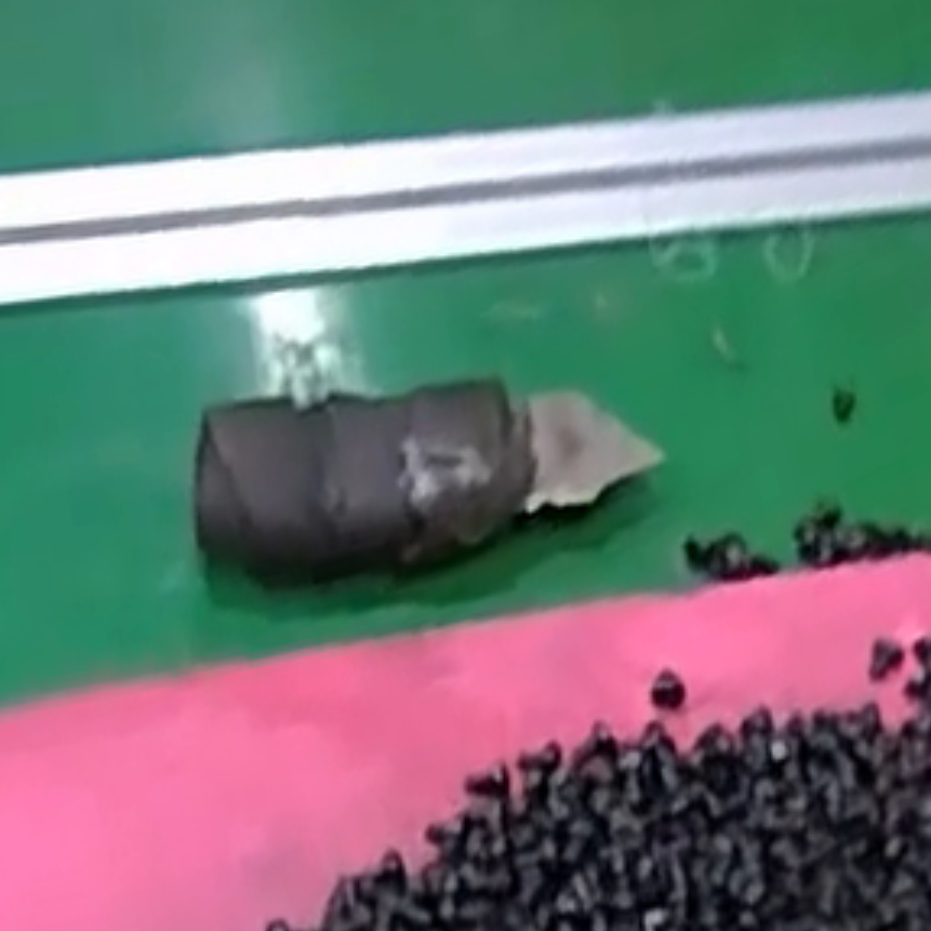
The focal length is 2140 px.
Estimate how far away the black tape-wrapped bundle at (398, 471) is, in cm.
34.5
